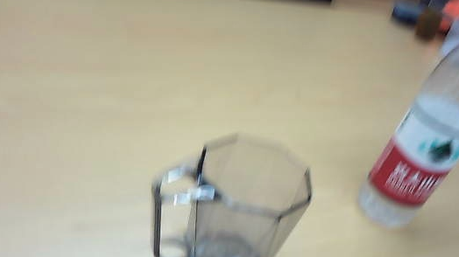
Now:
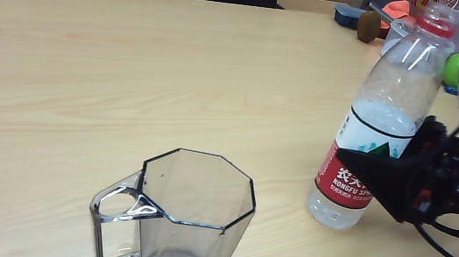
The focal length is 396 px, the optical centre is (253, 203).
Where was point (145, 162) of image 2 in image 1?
[205, 145]
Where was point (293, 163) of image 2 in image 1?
[345, 158]
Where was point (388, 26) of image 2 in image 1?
[450, 24]
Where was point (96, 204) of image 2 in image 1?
[157, 181]
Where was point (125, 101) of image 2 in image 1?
[182, 92]
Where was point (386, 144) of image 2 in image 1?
[448, 143]
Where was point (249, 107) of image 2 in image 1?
[301, 101]
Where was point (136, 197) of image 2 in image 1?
[194, 176]
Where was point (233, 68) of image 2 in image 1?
[287, 63]
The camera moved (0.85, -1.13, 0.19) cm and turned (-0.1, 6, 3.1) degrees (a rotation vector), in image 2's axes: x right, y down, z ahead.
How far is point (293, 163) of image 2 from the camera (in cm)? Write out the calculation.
Match in image 1: (345, 158)
Lens distortion: small
Corrected for the turn = (345, 158) rotated by (0.1, -6, -3.1) degrees = (300, 154)
Parallax in y = 154 - 163 = -9 px, too small to triangulate
Depth by eye ≈ 53.4 cm
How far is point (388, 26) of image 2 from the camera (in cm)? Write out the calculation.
Match in image 1: (450, 24)
Lens distortion: small
Corrected for the turn = (450, 24) rotated by (0.1, -6, -3.1) degrees = (391, 22)
Parallax in y = 22 - 26 = -4 px, too small to triangulate
Depth by eye ≈ 108.6 cm
